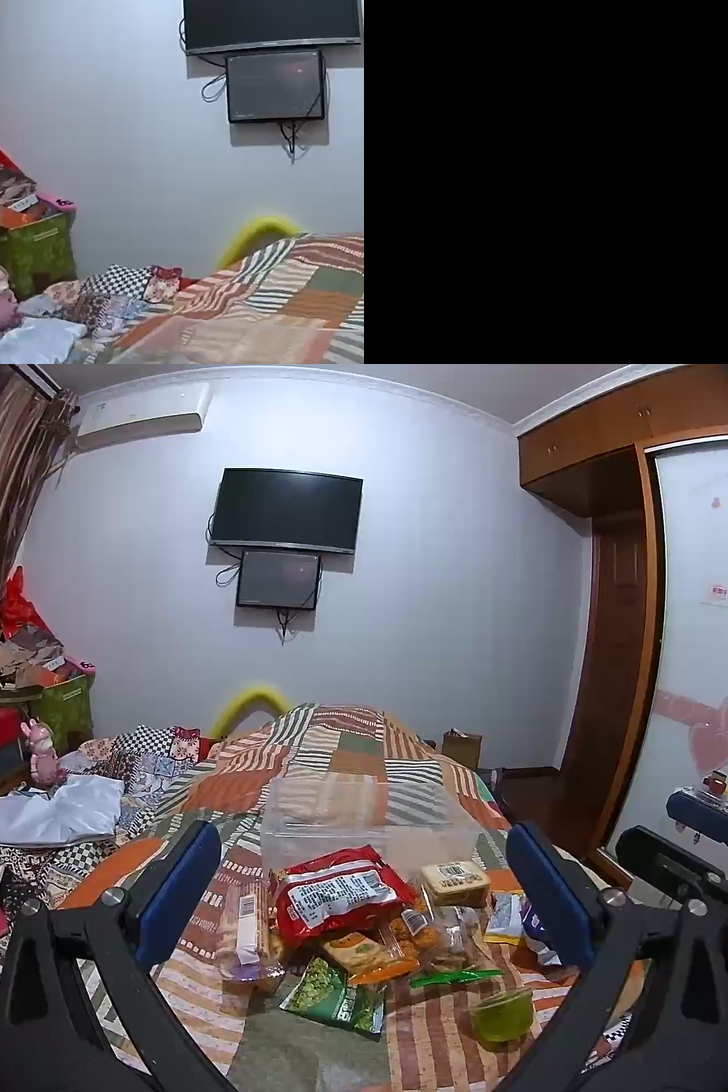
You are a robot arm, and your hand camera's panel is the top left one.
camera depth of pixel (317, 195) ... 1.73m
depth diff pixel (137, 303) - the patchwork bed at (324, 280) ... 0.49m
shallower of pixel (20, 157) and pixel (326, 95) ... pixel (326, 95)
estimated depth of pixel (92, 225) ... 2.11m
nearest pick (pixel (13, 135), pixel (269, 144)) ... pixel (269, 144)
